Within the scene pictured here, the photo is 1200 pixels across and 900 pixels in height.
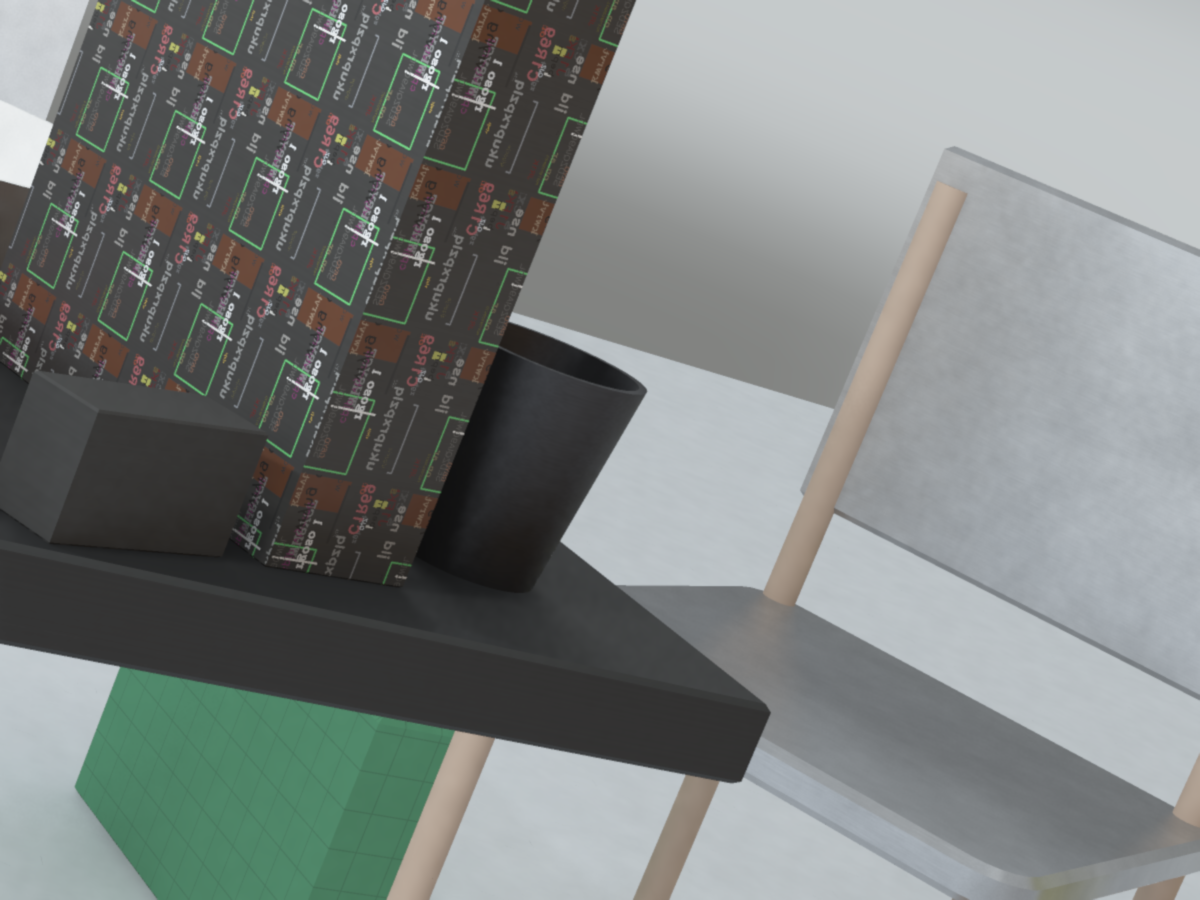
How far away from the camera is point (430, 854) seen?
193.3cm

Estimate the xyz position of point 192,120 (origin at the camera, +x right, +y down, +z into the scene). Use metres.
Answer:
(-0.134, -0.108, 0.904)

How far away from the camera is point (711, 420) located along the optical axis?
6138mm

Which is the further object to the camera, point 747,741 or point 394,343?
point 747,741

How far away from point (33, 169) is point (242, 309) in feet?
1.277

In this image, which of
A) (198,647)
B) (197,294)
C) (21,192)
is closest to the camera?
(198,647)

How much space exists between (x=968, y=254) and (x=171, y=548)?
4.683 feet

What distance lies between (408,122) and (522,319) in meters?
5.666

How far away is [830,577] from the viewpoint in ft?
16.181

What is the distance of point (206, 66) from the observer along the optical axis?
2.962ft

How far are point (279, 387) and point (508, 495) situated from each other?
101mm

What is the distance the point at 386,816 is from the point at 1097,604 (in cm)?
57.9

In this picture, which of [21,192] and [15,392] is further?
[21,192]

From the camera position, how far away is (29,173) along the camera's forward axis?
1.223 metres

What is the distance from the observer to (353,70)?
0.848m

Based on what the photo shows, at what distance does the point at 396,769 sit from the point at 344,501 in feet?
4.382

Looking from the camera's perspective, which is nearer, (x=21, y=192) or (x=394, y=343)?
(x=394, y=343)

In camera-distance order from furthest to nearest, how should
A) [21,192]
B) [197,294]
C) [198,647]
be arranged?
1. [21,192]
2. [197,294]
3. [198,647]

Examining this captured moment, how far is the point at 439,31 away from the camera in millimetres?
823

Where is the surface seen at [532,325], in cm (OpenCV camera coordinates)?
(-15.8, -29.2, 645.7)

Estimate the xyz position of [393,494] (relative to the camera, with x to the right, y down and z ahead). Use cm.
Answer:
(-6.5, 1.4, 86.3)

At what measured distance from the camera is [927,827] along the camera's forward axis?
5.730 feet

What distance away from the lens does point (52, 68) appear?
1546mm
